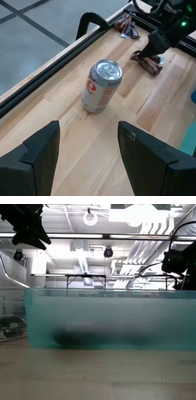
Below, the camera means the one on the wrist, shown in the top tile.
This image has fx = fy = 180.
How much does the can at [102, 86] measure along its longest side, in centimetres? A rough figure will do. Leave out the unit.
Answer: 13
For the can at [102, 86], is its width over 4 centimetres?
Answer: yep
